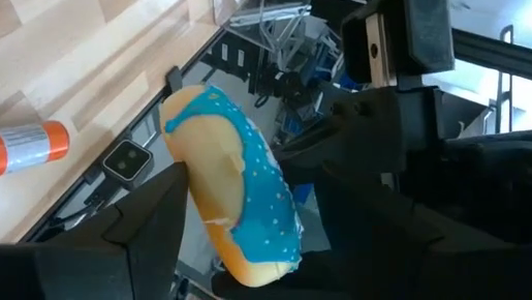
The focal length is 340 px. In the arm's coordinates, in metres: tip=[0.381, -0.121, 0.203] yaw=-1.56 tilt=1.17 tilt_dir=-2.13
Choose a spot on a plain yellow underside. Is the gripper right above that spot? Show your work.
Plain yellow underside: pixel (214, 168)
Going straight down, the gripper lands at: (256, 175)
Error right in the picture ≈ -0.006 m
Error up in the picture ≈ 0.005 m
Picture right, in the arm's axes = (cos(yaw), sin(yaw)) = (cos(-1.56), sin(-1.56)) = (0.011, -1.000)
Picture up, in the arm's axes = (-sin(yaw), cos(yaw)) = (1.000, 0.011)
Move = error right · picture right + error up · picture up = -0.006 · (0.011, -1.000) + 0.005 · (1.000, 0.011) = (0.005, 0.006) m
New position = tip + move = (0.381, -0.121) + (0.005, 0.006) = (0.386, -0.115) m
Length of the move = √(0.005² + 0.006²) = 0.008 m
Lined up (within 0.02 m)? 0.008 < 0.02, so yes
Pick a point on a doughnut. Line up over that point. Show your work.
Doughnut: pixel (233, 197)
Going straight down, the gripper lands at: (256, 175)
Error right in the picture ≈ -0.010 m
Error up in the picture ≈ 0.000 m
Picture right, in the arm's axes = (cos(yaw), sin(yaw)) = (cos(-1.56), sin(-1.56)) = (0.011, -1.000)
Picture up, in the arm's axes = (-sin(yaw), cos(yaw)) = (1.000, 0.011)
Move = error right · picture right + error up · picture up = -0.010 · (0.011, -1.000) + 0.000 · (1.000, 0.011) = (0.000, 0.010) m
New position = tip + move = (0.381, -0.121) + (0.000, 0.010) = (0.381, -0.111) m
Length of the move = √(0.000² + 0.010²) = 0.010 m
Already lined up (within 0.02 m)? 0.010 < 0.02, so yes
